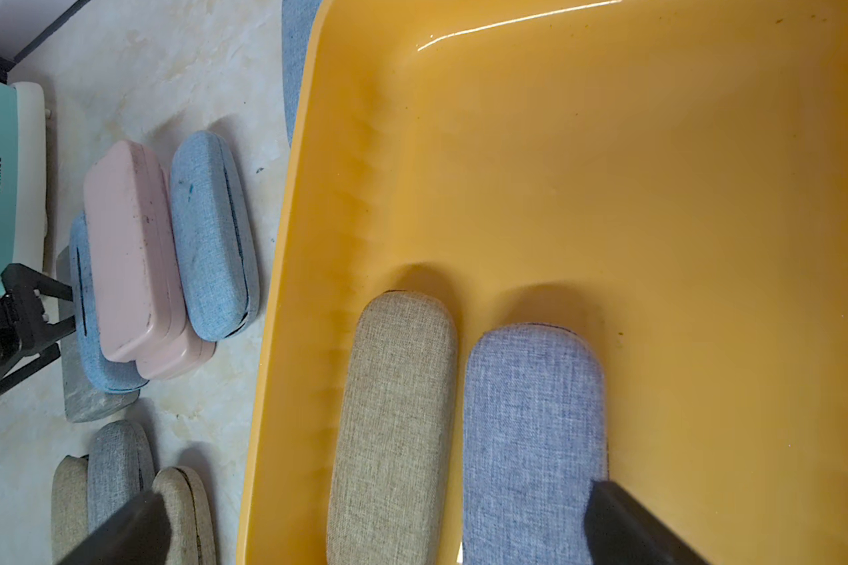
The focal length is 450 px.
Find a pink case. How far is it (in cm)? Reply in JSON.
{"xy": [147, 333], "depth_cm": 32.3}
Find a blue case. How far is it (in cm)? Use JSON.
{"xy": [209, 202], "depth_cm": 34.4}
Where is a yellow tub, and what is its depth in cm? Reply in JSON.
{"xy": [667, 114], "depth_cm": 21.7}
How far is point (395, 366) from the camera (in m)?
0.24
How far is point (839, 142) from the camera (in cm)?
18.2
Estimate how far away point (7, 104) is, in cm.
54.1
